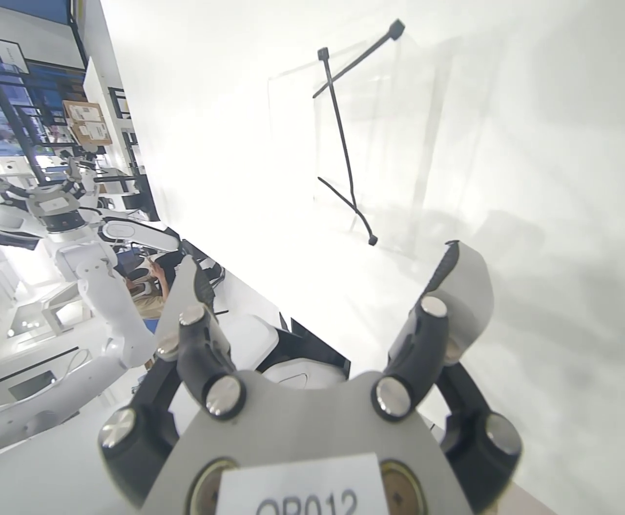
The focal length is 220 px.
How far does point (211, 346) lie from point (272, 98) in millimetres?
223

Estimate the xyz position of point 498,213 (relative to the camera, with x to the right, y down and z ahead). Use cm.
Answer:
(8.9, -1.5, 11.3)

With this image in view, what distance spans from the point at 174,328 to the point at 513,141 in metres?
0.169

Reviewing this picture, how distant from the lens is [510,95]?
0.099 meters

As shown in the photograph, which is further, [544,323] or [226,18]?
[226,18]

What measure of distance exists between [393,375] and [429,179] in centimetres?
11.2

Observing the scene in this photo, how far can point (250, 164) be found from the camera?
0.273 meters

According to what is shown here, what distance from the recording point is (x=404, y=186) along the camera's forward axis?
144mm

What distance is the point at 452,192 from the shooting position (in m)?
0.125

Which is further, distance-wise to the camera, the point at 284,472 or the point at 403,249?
the point at 403,249

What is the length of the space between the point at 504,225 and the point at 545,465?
0.468 ft

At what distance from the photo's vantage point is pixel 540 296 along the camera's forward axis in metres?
0.109

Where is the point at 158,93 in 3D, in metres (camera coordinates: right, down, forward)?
(-0.311, -0.272, 0.399)

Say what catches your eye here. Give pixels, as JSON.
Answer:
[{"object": "clear plastic holder", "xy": [425, 145]}]

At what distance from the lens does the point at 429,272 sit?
0.482ft

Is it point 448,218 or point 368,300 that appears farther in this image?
point 368,300

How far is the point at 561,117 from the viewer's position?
9.0cm

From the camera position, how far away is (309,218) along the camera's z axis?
222 mm
